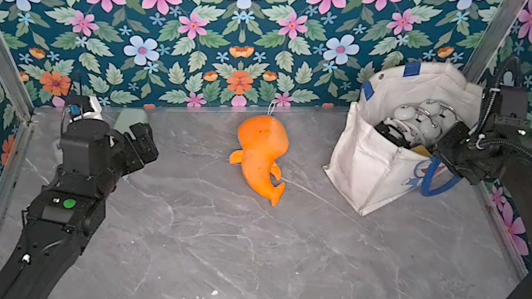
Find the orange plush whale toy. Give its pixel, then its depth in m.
(263, 140), 1.054 m
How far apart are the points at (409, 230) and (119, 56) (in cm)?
80.9
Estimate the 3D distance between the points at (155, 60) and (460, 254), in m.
0.85
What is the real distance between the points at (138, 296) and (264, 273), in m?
0.27
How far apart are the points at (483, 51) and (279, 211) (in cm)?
63.5
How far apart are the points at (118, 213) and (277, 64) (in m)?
0.55
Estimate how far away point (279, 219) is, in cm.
101.9
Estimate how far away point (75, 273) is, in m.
0.94
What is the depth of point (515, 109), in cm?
66.5
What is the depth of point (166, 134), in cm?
117.8
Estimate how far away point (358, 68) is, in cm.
117.8
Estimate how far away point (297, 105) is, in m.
1.25
